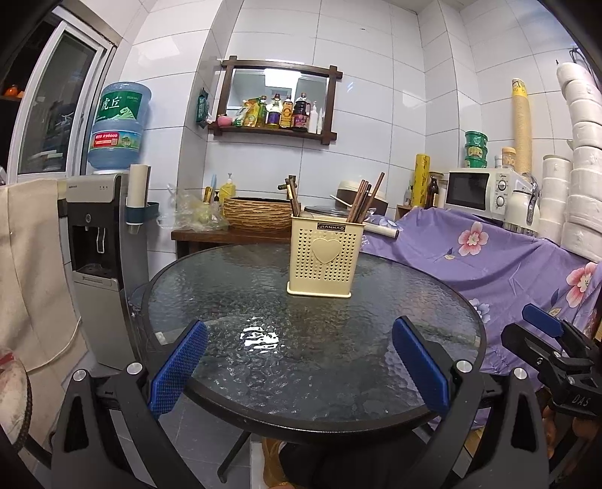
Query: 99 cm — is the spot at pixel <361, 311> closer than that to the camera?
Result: Yes
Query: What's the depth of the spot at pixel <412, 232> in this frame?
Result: Around 109.9 cm
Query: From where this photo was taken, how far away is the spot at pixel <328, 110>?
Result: Around 123.6 cm
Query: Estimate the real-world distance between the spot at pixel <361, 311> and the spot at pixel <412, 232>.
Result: Around 85.2 cm
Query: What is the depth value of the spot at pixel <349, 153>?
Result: Around 136.0 cm
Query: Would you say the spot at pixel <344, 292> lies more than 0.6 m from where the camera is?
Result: No
